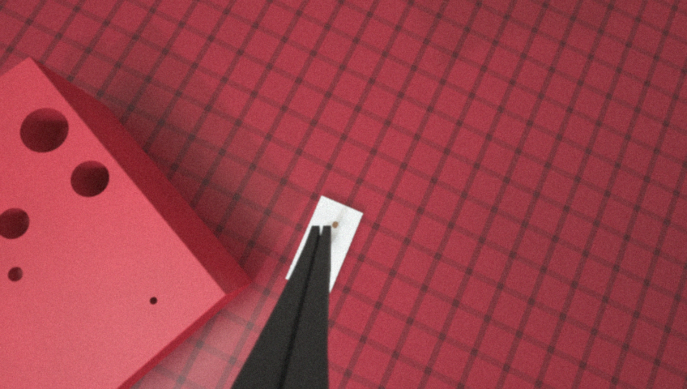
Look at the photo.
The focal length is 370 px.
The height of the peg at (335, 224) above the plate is 1.5 cm.
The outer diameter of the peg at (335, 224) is 0.4 cm.
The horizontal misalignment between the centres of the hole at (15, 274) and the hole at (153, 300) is 7.5 cm.
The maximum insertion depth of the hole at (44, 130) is 2.8 cm.
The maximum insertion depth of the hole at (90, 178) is 3.2 cm.
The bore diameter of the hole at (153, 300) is 0.4 cm.
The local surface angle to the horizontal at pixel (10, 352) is 0°.
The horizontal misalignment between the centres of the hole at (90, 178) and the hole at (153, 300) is 7.8 cm.
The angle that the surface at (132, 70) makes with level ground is 0°.
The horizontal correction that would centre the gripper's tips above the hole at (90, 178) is 13.7 cm.
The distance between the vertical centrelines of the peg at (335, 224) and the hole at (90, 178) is 14.3 cm.
